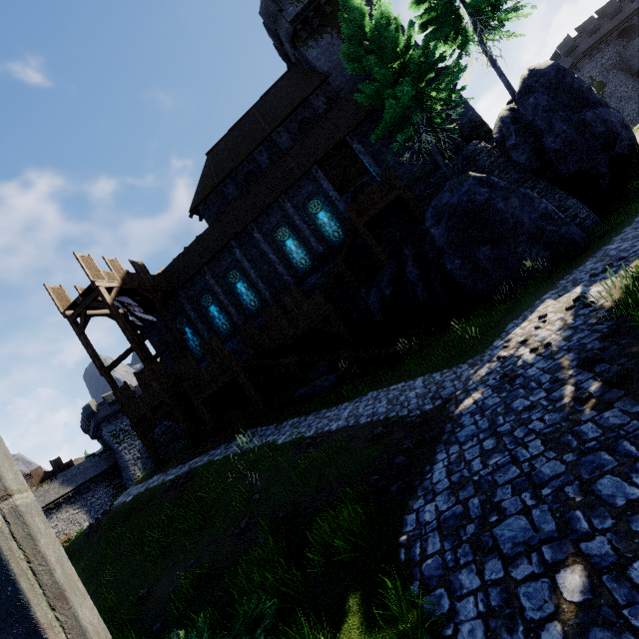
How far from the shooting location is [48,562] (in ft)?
5.59

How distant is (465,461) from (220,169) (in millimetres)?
29550

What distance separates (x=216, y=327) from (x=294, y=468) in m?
17.6

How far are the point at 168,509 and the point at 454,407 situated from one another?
1154cm

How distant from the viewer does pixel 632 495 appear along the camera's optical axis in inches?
120

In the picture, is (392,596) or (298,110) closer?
(392,596)

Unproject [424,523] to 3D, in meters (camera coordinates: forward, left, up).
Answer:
(4.60, -1.52, -2.94)

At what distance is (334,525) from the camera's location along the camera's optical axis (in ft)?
18.3

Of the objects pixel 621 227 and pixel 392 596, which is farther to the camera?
pixel 621 227

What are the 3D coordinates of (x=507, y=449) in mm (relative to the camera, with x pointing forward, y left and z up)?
(4910, -2892, -2002)

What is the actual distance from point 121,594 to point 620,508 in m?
12.9

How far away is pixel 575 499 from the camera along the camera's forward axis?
11.1 ft

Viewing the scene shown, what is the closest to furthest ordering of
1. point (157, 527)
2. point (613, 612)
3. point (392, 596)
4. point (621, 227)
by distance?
point (613, 612)
point (392, 596)
point (157, 527)
point (621, 227)

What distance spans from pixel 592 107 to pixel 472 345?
15.8m

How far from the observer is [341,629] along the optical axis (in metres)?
3.84

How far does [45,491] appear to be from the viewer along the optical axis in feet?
129

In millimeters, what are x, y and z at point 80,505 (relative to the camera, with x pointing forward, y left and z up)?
(41094, 30756, -23950)

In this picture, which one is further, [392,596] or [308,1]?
[308,1]

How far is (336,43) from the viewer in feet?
79.7

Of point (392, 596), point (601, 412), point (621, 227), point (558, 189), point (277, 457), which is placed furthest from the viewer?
point (558, 189)

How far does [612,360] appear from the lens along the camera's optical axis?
5246 mm

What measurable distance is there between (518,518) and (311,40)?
32073mm

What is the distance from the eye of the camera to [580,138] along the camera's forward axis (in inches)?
648
